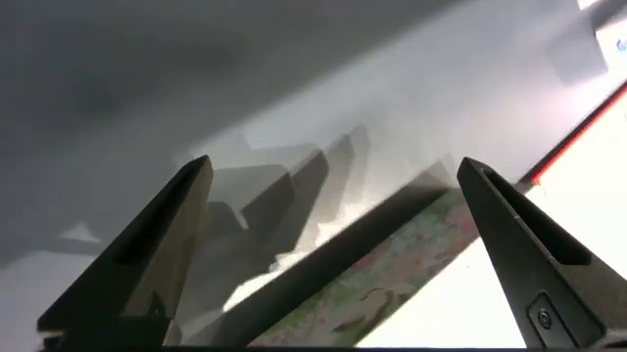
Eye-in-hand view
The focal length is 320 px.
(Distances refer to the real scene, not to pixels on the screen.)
Q1. How far are pixel (524, 108) and pixel (31, 162) from each other? A rough figure will do. Say it as you would aloud.
A1. thirty centimetres

Q2. How far are pixel (200, 47) and pixel (602, 330) from each other? A rough figure will do. Say it as you would aloud.
A2. nineteen centimetres

Q3. How far are pixel (422, 255) and pixel (350, 141) from each other? A rough figure will do. Say it as you would aloud.
A3. eight centimetres

Q4. Is pixel (350, 141) in excess of 25 centimetres from the lens?
A4. nope

Q5. pixel (200, 47) further from lens than pixel (31, 162)
A5. yep

Q6. Find the distance between pixel (524, 108) and the camera. A rough figure will do. Say it as you would aloud.
A6. twenty-four centimetres

